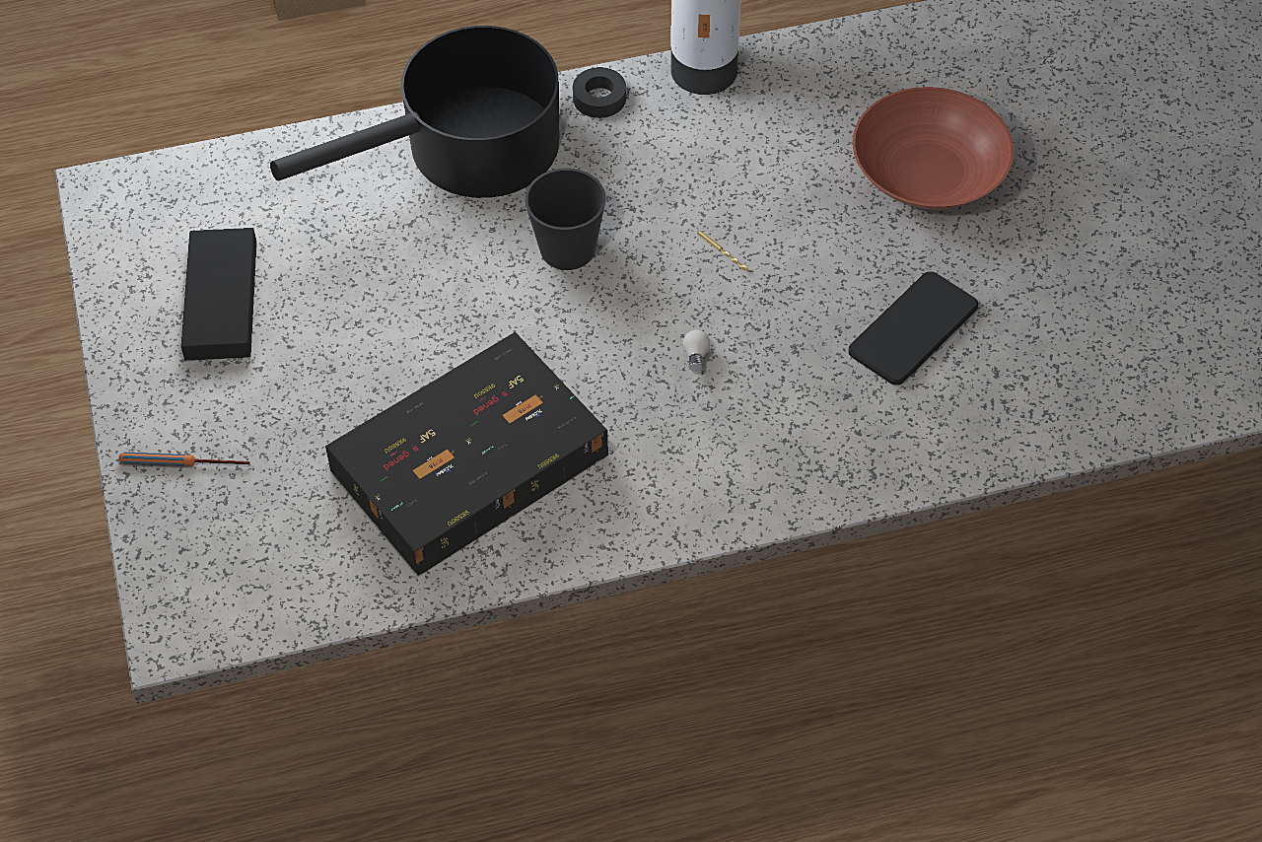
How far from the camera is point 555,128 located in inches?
94.34

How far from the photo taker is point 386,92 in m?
3.338

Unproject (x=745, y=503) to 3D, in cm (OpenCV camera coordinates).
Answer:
(11.3, 8.1, 216.9)

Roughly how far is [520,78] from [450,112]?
0.087 m

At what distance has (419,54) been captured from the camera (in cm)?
240.1

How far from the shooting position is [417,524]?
2104 millimetres

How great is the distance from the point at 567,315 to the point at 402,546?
1.108 ft

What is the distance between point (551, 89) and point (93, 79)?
1.199 meters

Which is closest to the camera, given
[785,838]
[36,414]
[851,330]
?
[851,330]

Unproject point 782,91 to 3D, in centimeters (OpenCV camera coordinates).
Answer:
(17.1, -37.2, 248.9)

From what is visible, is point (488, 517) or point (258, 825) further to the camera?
point (258, 825)

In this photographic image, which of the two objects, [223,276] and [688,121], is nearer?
[223,276]

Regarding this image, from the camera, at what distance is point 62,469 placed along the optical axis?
2.943 m

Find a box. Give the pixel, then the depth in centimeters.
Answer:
(219, 294), 229.4 centimeters

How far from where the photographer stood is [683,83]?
2.484 meters

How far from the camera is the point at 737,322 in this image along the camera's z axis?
2.299 metres

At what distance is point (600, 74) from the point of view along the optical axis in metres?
2.480

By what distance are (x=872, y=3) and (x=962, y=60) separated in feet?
3.138
